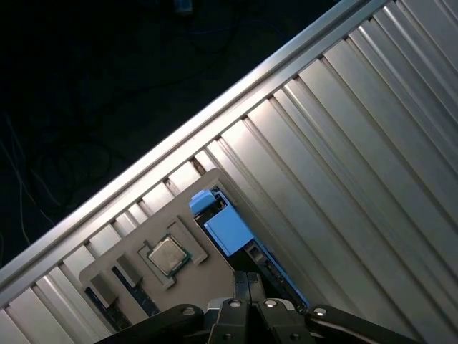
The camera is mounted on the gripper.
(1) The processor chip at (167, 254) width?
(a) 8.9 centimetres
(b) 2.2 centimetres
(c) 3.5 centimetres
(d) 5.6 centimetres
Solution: c
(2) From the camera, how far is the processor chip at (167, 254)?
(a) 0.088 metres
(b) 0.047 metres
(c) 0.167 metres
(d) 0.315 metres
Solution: d
